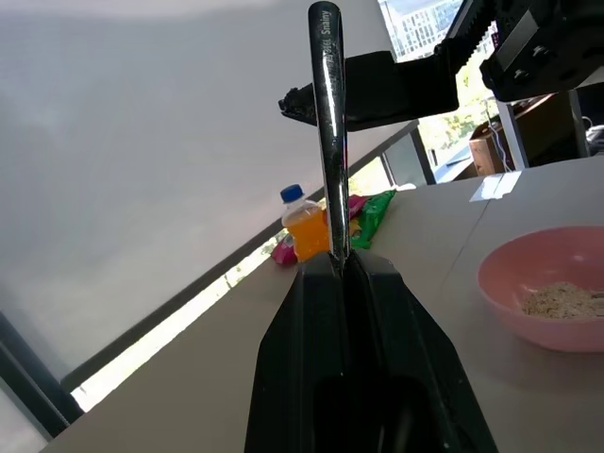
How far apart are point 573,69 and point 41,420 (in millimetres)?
792

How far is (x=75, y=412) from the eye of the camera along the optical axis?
623mm

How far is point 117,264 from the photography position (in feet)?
2.291

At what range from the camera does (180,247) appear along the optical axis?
0.780 m

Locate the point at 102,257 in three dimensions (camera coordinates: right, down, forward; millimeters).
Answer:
(-369, 50, 682)

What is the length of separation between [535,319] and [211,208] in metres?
0.685

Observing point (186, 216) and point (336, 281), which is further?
point (186, 216)

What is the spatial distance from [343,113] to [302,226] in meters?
0.418

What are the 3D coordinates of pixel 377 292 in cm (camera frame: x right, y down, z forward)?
(1.4, 1.2, 7.2)

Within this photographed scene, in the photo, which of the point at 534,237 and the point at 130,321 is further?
the point at 130,321

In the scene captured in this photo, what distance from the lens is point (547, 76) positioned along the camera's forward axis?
116 mm

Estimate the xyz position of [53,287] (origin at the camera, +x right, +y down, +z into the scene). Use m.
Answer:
(-0.428, 0.098, 0.632)

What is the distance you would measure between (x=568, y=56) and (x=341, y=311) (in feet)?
0.343

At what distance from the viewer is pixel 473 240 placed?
0.481 m

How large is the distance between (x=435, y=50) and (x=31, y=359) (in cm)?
71.9

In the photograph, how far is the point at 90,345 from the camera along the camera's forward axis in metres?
0.660

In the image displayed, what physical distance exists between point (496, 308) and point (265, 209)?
68.9 cm

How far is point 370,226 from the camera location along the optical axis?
2.056ft

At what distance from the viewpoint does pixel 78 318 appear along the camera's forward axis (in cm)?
65.3

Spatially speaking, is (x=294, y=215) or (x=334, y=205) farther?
(x=294, y=215)

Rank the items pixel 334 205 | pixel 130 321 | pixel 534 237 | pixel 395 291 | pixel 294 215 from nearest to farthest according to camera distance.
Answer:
pixel 395 291
pixel 334 205
pixel 534 237
pixel 294 215
pixel 130 321

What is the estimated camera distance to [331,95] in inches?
3.80

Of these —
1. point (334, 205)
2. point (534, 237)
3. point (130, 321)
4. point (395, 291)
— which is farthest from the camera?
point (130, 321)
